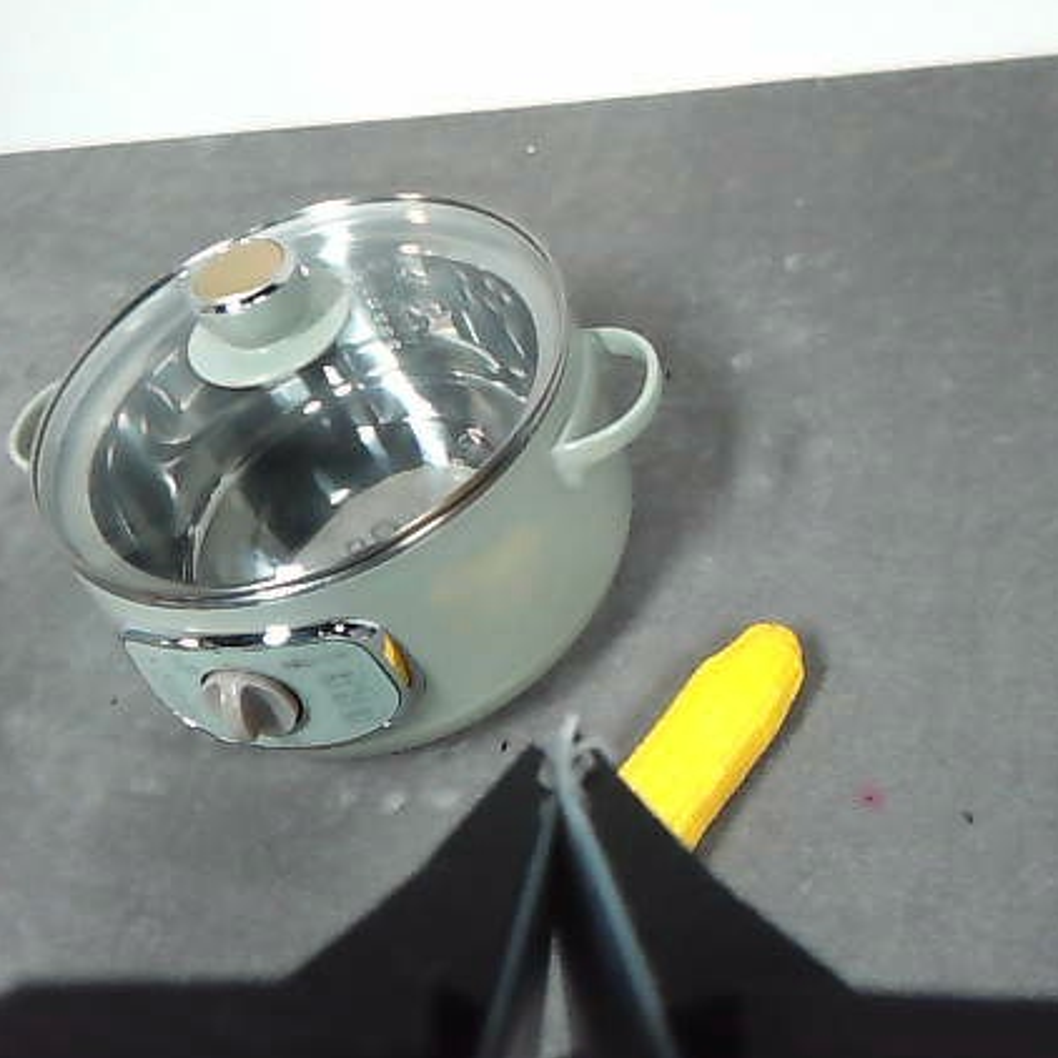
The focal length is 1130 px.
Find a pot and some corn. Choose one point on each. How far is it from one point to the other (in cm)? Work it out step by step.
Pot: at (505, 592), depth ≈ 45.0 cm
Corn: at (715, 728), depth ≈ 44.3 cm
Gap across the image ≈ 9.9 cm
Depth gap = 45.0 − 44.3 = 0.7 cm
Straight-line distance = √(gap across the image² + depth gap²) = √(9.9² + 0.7²) = 9.9 cm
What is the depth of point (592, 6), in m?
0.771
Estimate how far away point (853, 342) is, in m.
0.610
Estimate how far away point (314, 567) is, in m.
0.415
